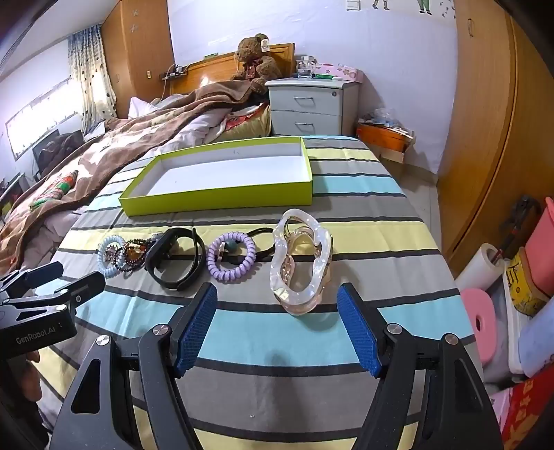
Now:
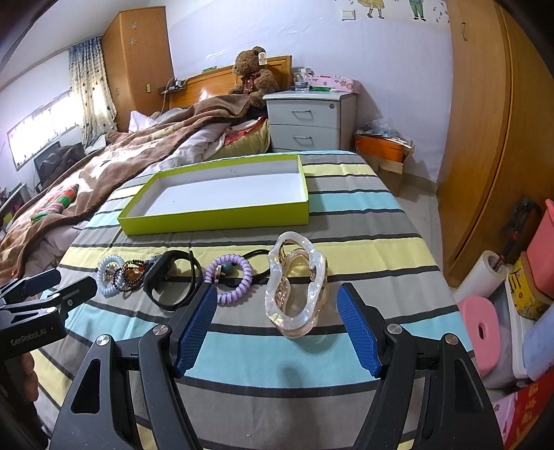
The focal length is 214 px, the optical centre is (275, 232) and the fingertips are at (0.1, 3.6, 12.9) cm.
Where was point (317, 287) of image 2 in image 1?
[322, 263]
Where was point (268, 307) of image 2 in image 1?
[273, 282]
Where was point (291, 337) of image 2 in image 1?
[296, 314]
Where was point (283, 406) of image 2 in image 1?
[287, 385]
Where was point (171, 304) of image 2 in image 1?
[173, 282]
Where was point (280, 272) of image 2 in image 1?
[285, 248]
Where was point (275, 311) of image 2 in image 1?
[281, 285]
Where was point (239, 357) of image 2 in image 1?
[243, 335]
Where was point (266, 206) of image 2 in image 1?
[270, 185]
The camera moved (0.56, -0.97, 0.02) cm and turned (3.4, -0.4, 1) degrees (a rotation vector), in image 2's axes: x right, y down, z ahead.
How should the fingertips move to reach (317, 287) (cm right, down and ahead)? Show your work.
Same point in image 1: (322, 263)
Lens distortion: too large to triangulate
Estimated depth ≈ 15.0 cm
Right of the camera ≈ 3.1 cm
Down from the camera ≈ 4.0 cm
Offset = (right, down, depth) - fingertips = (3.1, 4.0, 15.0) - (0.1, 3.6, 12.9) = (3.0, 0.4, 2.1) cm
Between the fingers? no
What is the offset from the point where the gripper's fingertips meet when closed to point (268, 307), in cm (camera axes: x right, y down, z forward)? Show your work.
Same point in image 1: (273, 282)
Lens distortion: too large to triangulate
Estimated depth ≈ 14.5 cm
Right of the camera ≈ -0.5 cm
Down from the camera ≈ 5.3 cm
Offset = (right, down, depth) - fingertips = (-0.5, 5.3, 14.5) - (0.1, 3.6, 12.9) = (-0.6, 1.7, 1.6) cm
Between the fingers? no
